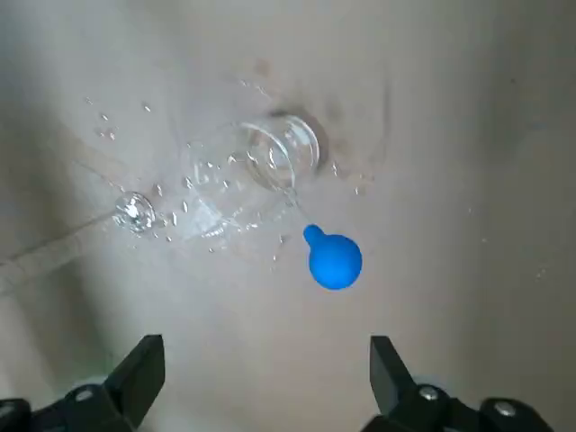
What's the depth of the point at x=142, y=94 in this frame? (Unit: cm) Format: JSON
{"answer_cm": 42.9}
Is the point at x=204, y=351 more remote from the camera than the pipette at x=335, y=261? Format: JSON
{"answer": true}
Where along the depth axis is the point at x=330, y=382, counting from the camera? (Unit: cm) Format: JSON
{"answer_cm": 50.4}
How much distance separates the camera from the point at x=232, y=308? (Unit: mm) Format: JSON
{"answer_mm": 506}
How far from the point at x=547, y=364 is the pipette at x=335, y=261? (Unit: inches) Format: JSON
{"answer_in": 14.7}
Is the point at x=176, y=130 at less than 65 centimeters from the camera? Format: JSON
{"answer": true}
